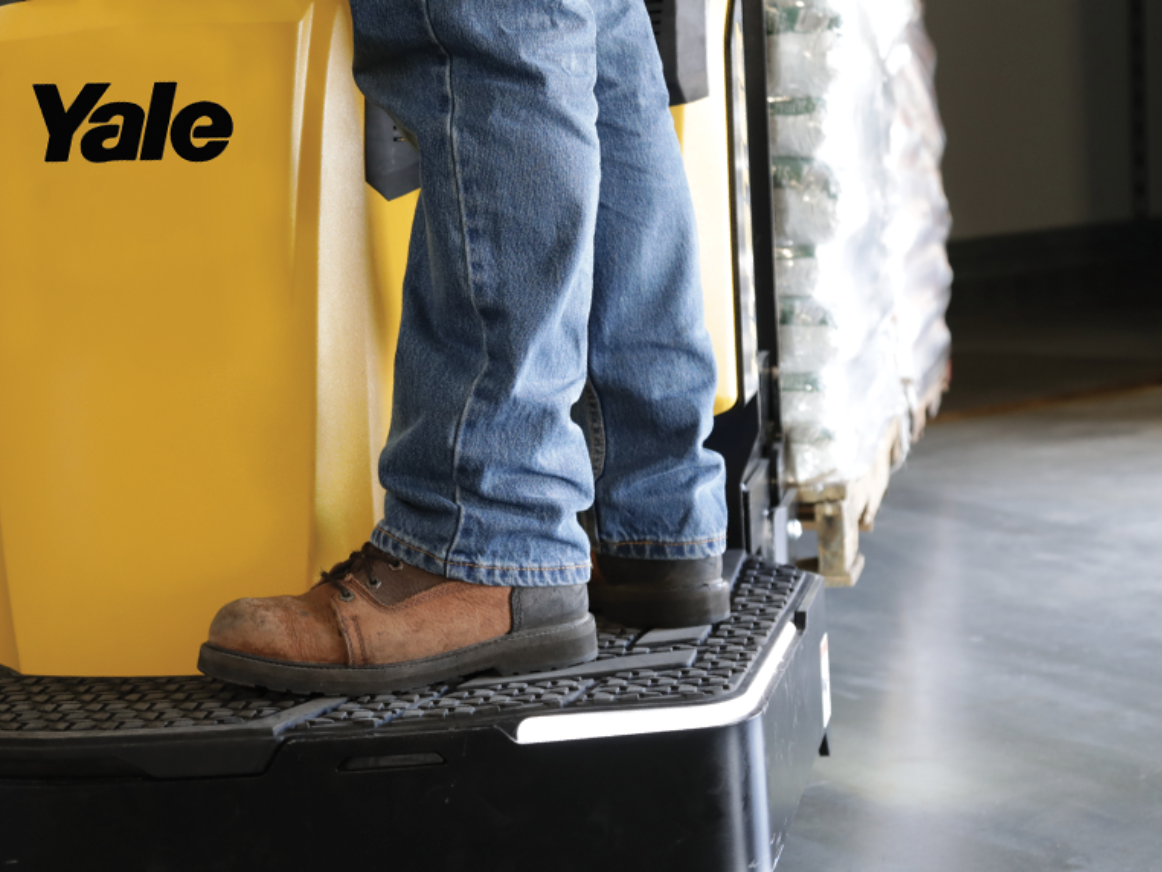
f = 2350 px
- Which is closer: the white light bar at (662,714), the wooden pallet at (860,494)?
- the white light bar
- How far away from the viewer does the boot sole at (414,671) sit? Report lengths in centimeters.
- about 188.7 cm
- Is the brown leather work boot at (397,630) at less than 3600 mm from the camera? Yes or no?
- yes
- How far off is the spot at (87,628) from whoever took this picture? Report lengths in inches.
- about 80.3 in
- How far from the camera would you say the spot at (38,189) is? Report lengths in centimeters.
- about 198.8 cm
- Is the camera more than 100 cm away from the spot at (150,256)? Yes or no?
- yes
